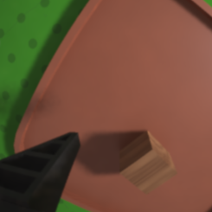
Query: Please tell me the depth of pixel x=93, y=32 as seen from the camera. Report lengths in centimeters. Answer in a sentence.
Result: Measured from the camera, pixel x=93, y=32 is 14.7 centimeters away.
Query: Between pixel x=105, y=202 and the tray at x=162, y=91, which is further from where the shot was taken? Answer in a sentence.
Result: Of the tray at x=162, y=91 and pixel x=105, y=202, the more remote from the camera is pixel x=105, y=202.
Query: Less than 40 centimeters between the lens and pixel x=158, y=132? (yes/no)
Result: Yes.
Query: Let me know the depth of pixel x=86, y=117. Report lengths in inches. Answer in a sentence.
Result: Pixel x=86, y=117 has a depth from the camera of 6.7 inches.
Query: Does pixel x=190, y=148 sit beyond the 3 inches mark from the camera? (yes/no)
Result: Yes.
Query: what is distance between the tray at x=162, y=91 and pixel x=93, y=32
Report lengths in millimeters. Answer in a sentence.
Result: Taking depth into account, the tray at x=162, y=91 and pixel x=93, y=32 are 71 millimeters apart.
